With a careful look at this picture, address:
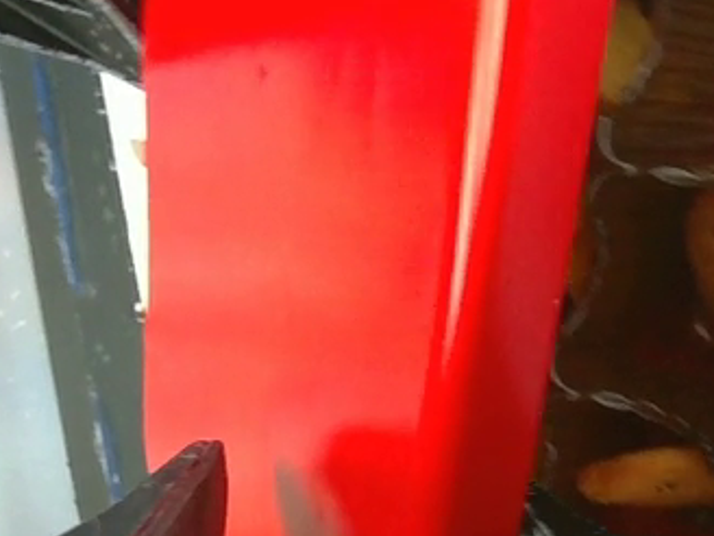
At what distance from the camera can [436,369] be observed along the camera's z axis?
98 mm

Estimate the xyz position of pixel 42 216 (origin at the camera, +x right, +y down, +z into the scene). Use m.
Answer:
(-0.172, -0.028, 0.469)

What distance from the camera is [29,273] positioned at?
0.492 m

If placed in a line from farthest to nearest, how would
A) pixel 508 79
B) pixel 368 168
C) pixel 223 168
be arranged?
pixel 223 168
pixel 368 168
pixel 508 79

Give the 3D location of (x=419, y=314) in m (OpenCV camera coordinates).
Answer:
(0.007, 0.006, 0.101)

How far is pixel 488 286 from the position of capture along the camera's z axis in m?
0.094

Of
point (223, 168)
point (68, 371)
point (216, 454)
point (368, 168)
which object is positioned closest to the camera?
point (368, 168)

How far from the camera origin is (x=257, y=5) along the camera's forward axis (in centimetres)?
15.9

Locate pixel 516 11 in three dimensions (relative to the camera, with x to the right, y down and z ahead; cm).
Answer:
(1.6, -2.5, 8.8)

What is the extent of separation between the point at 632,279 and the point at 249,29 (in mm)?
112

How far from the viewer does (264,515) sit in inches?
6.08

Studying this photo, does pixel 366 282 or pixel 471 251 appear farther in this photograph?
pixel 366 282

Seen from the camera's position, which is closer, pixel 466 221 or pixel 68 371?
pixel 466 221

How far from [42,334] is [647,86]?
0.387 metres

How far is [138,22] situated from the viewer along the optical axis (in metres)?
0.241

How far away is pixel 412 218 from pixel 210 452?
0.059 metres

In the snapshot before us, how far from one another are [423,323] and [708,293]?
122 millimetres

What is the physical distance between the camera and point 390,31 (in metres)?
0.110

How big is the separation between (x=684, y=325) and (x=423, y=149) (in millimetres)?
129

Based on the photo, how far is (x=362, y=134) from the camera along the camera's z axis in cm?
11.7

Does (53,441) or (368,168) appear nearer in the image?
(368,168)

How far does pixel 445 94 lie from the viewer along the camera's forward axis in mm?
96
